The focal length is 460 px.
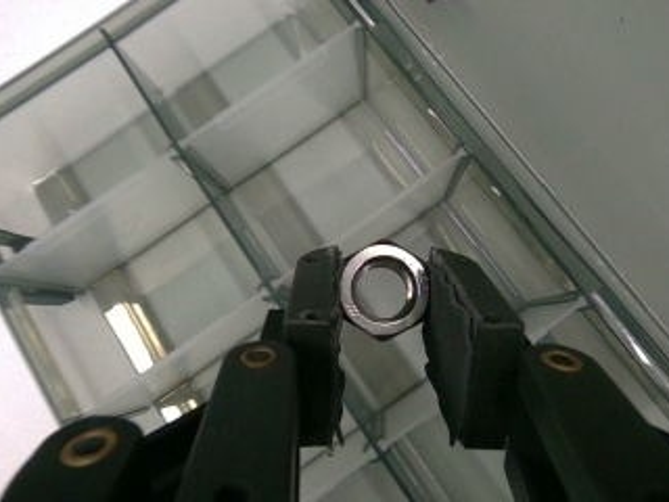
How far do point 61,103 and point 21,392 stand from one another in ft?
0.334

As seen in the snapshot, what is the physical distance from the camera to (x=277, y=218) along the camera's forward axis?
163 millimetres

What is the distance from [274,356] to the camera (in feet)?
0.225

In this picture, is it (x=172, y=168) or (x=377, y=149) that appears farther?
(x=377, y=149)

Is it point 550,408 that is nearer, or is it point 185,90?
point 550,408

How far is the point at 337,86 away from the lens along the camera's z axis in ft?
0.491

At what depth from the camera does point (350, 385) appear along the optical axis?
15.0 cm

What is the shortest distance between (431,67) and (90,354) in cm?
15.6

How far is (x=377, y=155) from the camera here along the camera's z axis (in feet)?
0.534

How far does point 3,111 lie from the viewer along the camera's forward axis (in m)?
0.136

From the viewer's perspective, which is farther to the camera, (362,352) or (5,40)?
(5,40)

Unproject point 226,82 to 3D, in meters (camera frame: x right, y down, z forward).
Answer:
(-0.041, -0.064, 0.174)

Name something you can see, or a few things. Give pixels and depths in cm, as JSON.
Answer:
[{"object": "small silver hexagonal steel nut", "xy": [383, 291], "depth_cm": 14.1}]

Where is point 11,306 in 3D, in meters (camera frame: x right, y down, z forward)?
(-0.090, 0.015, 0.126)

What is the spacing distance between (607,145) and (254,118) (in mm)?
115

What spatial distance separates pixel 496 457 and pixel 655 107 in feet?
0.413

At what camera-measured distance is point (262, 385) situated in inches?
2.44

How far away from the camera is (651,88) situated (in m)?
0.151
